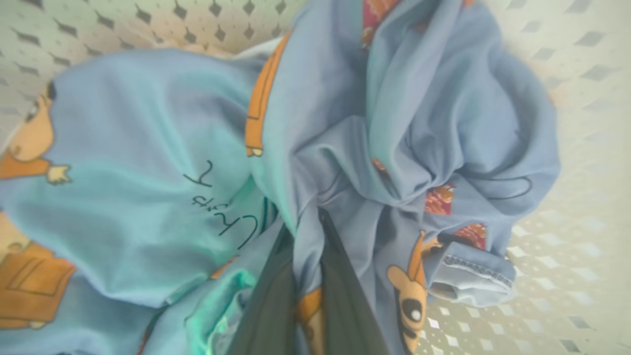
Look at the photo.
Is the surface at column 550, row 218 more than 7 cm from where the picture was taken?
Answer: Yes
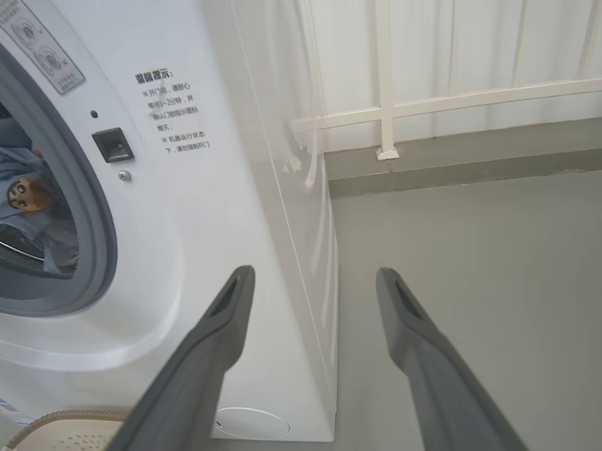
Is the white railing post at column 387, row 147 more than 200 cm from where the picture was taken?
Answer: No
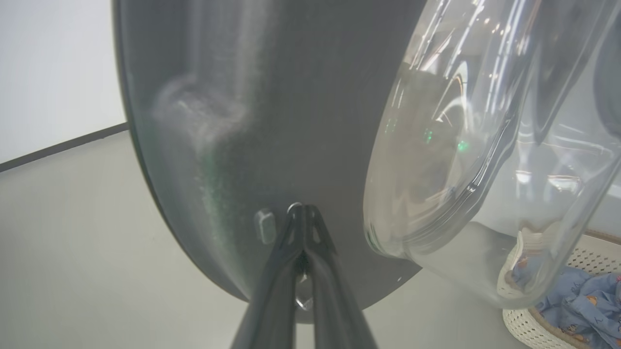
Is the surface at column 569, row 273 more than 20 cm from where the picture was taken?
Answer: Yes
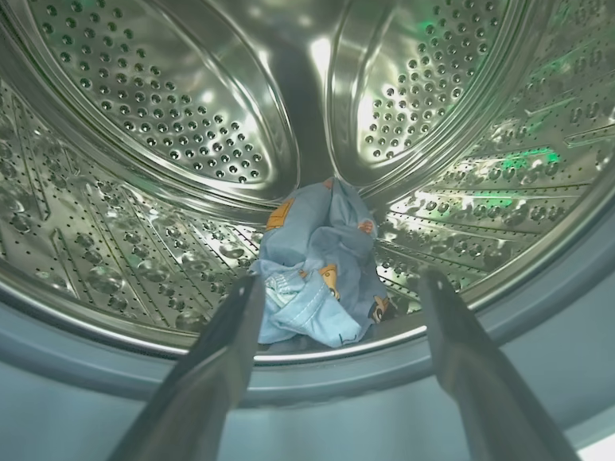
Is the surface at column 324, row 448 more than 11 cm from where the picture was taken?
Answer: Yes
